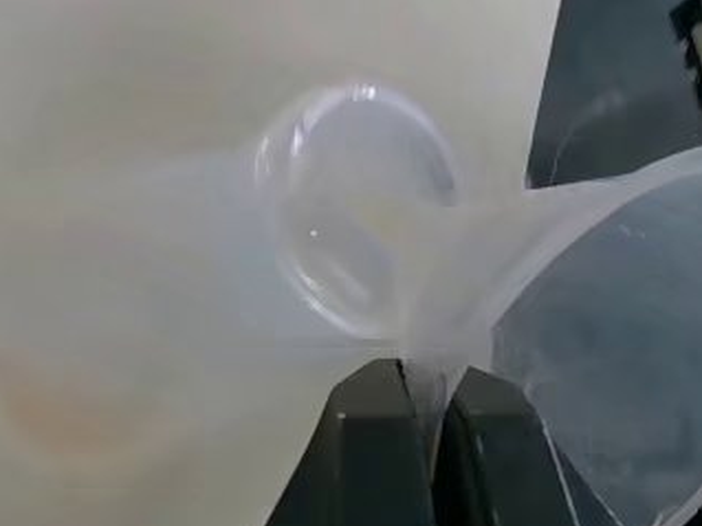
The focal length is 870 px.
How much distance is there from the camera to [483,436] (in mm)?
72

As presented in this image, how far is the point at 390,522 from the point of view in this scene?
0.209ft

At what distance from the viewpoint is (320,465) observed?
0.072m

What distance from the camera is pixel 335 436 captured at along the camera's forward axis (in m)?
0.073

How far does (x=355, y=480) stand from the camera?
68 mm

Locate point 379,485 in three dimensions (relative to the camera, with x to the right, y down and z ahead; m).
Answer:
(0.002, 0.017, 0.067)

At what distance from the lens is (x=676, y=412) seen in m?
0.129

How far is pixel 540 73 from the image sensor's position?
0.385m

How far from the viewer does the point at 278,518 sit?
2.68 inches

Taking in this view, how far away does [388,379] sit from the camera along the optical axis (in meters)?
0.085
